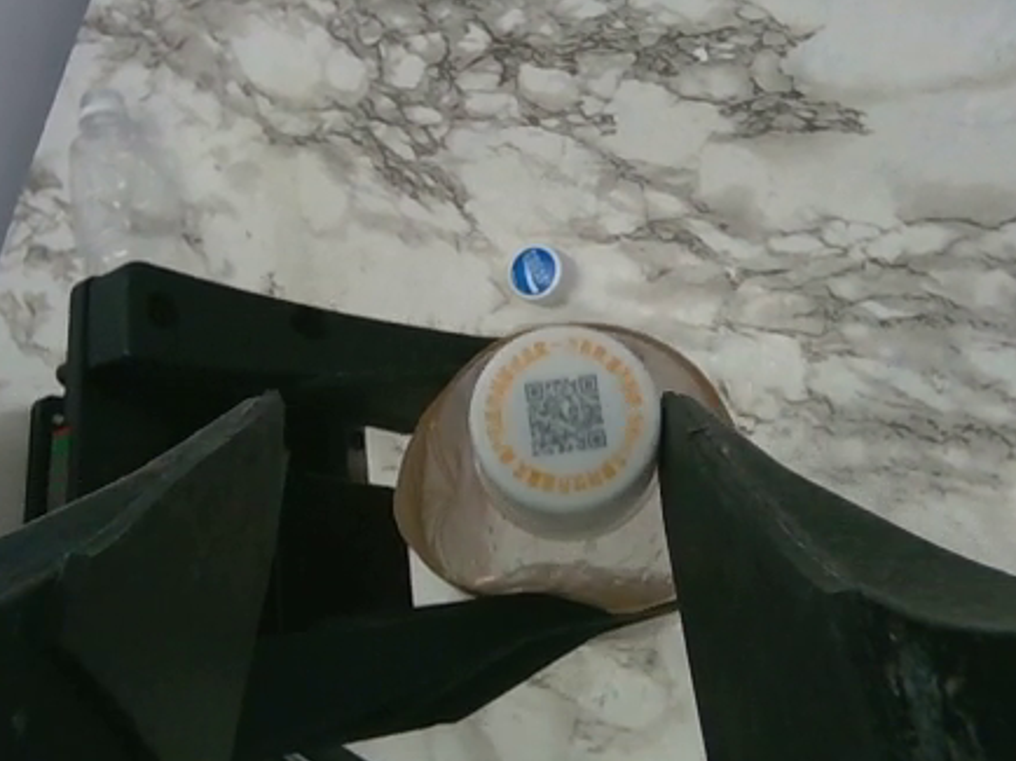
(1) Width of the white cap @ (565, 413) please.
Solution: approximately 2.8 cm
